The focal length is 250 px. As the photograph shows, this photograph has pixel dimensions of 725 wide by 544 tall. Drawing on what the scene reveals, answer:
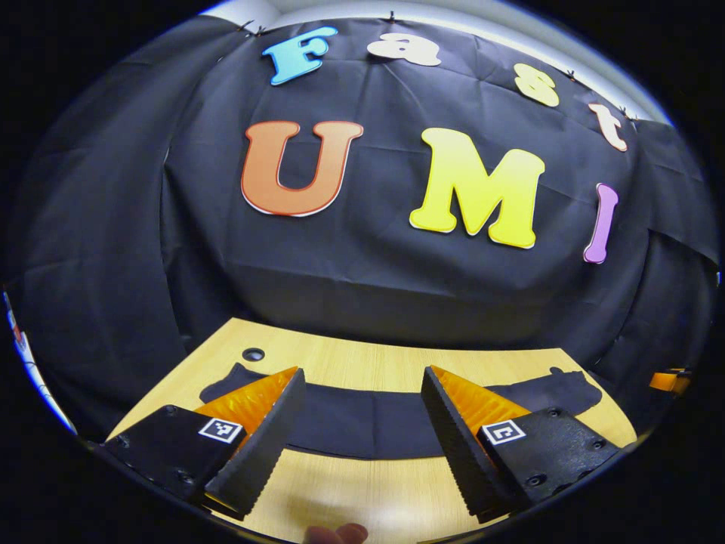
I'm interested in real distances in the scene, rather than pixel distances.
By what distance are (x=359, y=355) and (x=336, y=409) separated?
0.197 metres

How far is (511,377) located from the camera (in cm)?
48.9

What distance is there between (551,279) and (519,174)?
345 millimetres

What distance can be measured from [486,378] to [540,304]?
302 mm

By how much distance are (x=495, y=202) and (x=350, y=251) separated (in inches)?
15.09

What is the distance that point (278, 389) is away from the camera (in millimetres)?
111

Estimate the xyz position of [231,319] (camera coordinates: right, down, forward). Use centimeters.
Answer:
(-38.3, 15.6, 61.9)

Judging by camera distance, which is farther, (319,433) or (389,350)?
(389,350)

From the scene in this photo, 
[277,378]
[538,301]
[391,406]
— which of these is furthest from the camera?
[538,301]

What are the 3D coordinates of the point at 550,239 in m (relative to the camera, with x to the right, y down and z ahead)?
(0.506, -0.102, 0.505)

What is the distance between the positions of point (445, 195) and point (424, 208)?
0.065 m

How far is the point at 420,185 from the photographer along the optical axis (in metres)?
0.517

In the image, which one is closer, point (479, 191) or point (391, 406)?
point (391, 406)

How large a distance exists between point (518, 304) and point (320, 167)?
0.663 m

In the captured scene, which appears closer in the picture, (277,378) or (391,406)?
(277,378)

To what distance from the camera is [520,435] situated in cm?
5.3

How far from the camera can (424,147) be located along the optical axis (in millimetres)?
491

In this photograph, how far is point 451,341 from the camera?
2.041 feet

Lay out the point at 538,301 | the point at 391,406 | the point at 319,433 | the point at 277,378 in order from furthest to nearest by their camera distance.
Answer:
the point at 538,301 > the point at 391,406 > the point at 319,433 > the point at 277,378

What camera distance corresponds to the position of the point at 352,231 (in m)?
0.555

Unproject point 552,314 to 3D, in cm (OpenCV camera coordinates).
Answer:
(59.7, 15.0, 57.8)

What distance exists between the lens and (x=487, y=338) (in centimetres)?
61.4

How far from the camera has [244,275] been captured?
59.5 cm
